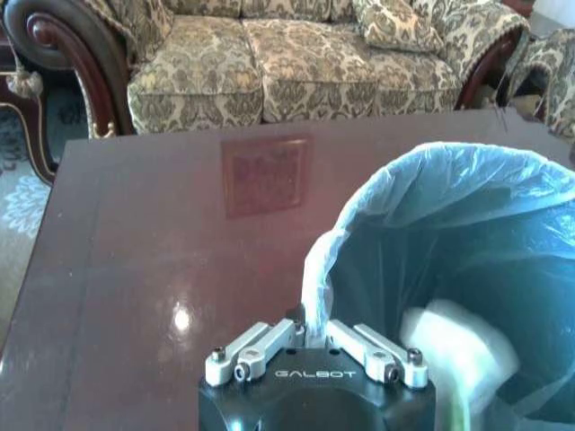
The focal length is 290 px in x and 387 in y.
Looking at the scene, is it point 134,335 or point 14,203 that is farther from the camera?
point 14,203

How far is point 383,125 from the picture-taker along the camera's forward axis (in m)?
1.01

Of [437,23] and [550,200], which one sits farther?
[437,23]

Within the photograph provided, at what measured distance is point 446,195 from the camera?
0.27 metres

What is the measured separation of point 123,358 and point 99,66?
93.3 centimetres

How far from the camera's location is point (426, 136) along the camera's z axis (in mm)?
988

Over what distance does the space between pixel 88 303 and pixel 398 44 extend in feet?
5.11

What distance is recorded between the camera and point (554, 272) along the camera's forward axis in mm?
258

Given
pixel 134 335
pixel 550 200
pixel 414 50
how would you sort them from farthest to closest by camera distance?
pixel 414 50
pixel 134 335
pixel 550 200

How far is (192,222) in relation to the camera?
25.32 inches

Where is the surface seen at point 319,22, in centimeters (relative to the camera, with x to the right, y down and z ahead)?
(16.5, -85.5, 168.7)

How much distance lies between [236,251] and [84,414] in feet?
1.02

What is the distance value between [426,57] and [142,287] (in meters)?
1.59

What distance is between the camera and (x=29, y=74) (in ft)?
3.41

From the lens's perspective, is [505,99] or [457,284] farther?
[505,99]

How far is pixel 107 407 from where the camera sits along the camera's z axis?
41.1 centimetres

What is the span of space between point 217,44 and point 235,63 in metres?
0.15

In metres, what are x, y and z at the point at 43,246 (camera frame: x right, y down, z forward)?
(-0.482, 0.040, 0.564)

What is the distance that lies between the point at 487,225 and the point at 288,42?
1289 millimetres

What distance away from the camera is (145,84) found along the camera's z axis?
1.11 metres

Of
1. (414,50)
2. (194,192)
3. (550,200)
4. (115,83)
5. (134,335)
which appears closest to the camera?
(550,200)

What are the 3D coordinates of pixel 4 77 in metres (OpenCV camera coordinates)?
(-1.039, -0.385, 1.056)

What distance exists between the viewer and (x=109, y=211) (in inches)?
24.97
